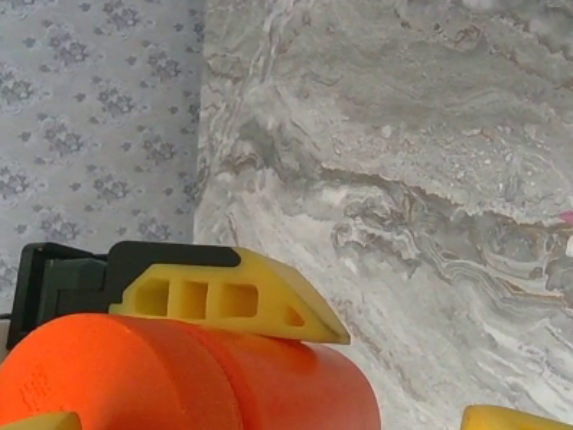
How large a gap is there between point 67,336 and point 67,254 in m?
0.09

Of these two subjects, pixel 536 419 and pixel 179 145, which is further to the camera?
pixel 179 145

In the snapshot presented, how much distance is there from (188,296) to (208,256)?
0.01 m

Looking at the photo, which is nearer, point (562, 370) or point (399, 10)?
point (562, 370)

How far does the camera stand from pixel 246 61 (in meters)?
0.65

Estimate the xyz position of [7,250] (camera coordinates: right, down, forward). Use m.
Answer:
(-0.350, 0.044, 0.693)

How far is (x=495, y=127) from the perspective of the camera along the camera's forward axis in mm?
368

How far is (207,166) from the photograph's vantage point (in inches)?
28.64

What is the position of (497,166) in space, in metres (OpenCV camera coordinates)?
(0.135, -0.031, 0.365)

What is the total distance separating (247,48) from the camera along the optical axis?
0.65 m

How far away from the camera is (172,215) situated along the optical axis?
81.0 centimetres

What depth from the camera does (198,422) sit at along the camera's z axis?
8.8 centimetres

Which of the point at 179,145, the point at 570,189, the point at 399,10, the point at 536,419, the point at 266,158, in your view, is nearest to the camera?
the point at 536,419

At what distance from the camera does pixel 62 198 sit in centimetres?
72.5

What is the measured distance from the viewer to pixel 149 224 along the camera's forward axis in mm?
792

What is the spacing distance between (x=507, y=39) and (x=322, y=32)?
0.20 meters

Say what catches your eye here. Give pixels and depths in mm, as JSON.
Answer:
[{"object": "orange-red bottle", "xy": [238, 424], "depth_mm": 99}]

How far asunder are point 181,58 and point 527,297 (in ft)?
1.99
